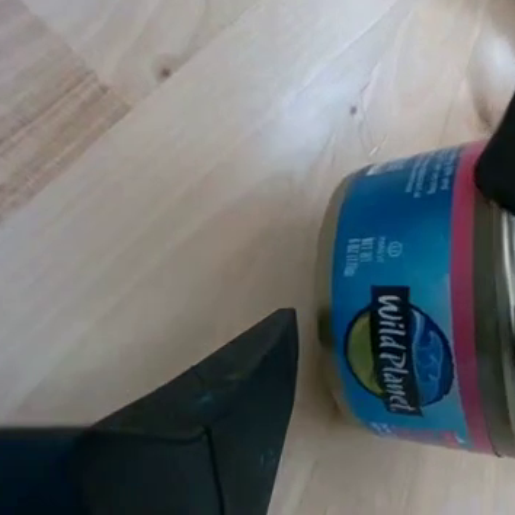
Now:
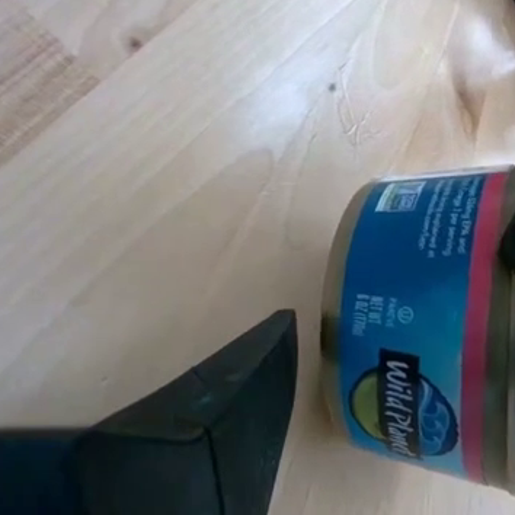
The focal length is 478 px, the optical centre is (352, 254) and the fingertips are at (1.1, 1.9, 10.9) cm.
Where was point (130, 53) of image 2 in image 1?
[160, 81]
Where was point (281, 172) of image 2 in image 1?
[301, 195]
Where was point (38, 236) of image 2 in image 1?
[71, 256]
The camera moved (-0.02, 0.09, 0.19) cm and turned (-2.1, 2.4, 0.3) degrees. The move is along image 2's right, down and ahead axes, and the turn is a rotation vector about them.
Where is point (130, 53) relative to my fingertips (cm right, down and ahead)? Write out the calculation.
Match in image 1: (160, 81)
Lens distortion: small
Corrected for the turn = (160, 81) rotated by (2.1, -2.4, -0.3) degrees = (132, 59)
Parallax in y = 59 - 53 = 6 px, too small to triangulate
Depth ≈ 11.4 cm
Right of the camera = (x - centre x) · depth / focal length = (130 - 352) · 11.4 / 478 = -5.3 cm
Down from the camera = (y - centre y) · depth / focal length = (53 - 254) · 11.4 / 478 = -4.8 cm
From the fingertips = (right, down, depth) - fingertips = (-5.3, -4.8, 11.4) - (1.1, 1.9, 10.9) = (-6.4, -6.7, 0.5) cm
If I closed now, would that point be between the fingertips? no
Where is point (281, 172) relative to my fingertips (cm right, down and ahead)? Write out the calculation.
Match in image 1: (301, 195)
Lens distortion: small
Corrected for the turn = (301, 195) rotated by (2.1, -2.4, -0.3) degrees = (280, 177)
Parallax in y = 177 - 172 = 5 px, too small to triangulate
Depth ≈ 14.6 cm
Right of the camera = (x - centre x) · depth / focal length = (281 - 352) · 14.6 / 478 = -2.2 cm
Down from the camera = (y - centre y) · depth / focal length = (172 - 254) · 14.6 / 478 = -2.5 cm
From the fingertips = (right, down, depth) - fingertips = (-2.2, -2.5, 14.6) - (1.1, 1.9, 10.9) = (-3.3, -4.4, 3.7) cm
If I closed now, would that point be between the fingertips? no
